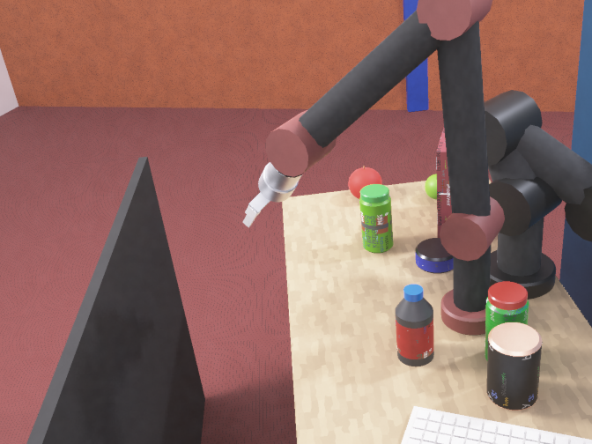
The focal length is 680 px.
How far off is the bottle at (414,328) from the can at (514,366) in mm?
about 169 millimeters

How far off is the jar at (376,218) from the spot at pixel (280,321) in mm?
about 990 millimeters

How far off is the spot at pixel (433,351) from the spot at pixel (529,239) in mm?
about 267 millimeters

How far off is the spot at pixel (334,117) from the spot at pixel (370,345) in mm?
about 395 millimeters

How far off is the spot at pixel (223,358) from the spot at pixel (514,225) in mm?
about 1228 millimeters

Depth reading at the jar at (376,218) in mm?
about 1355 millimeters

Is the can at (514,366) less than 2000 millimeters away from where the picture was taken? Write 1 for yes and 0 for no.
1

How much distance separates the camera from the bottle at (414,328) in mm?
about 1054 millimeters

